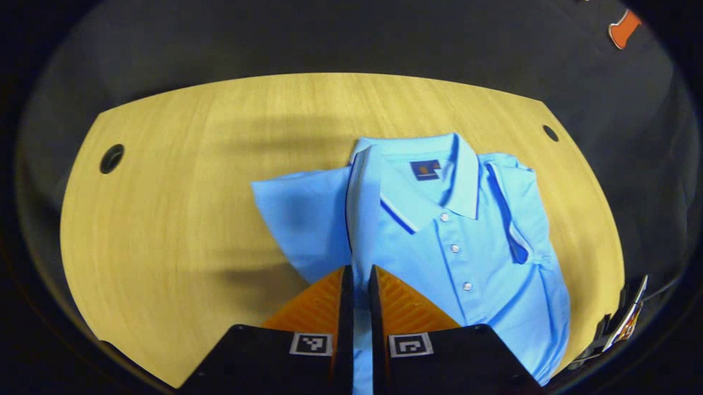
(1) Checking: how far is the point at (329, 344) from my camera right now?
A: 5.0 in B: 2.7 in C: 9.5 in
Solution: B
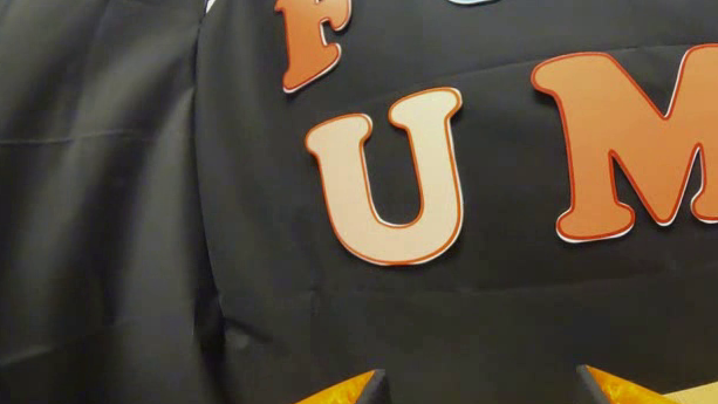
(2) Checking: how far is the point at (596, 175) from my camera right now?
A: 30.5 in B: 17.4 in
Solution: B
